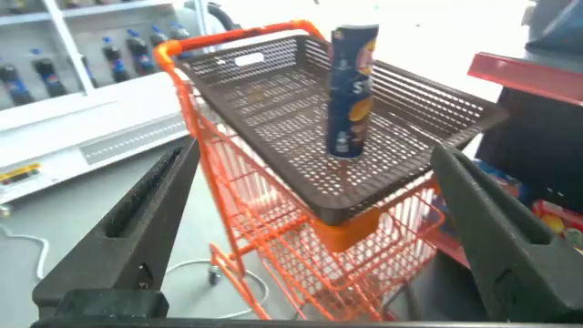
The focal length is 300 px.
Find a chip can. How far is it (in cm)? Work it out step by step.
Pixel: (352, 91)
Edges: (330, 89), (371, 91)
Apparent size = sqrt((371 - 330)**2 + (91 - 89)**2) = 41 px
True size ~ 5.8 cm
Depth = focal length * true size / apparent size = 300 * 5.8 / 41 = 42.4 cm
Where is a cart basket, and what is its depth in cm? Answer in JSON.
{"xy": [255, 100], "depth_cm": 64.6}
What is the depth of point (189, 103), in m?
0.598
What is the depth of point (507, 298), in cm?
8.1
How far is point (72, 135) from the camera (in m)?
1.398
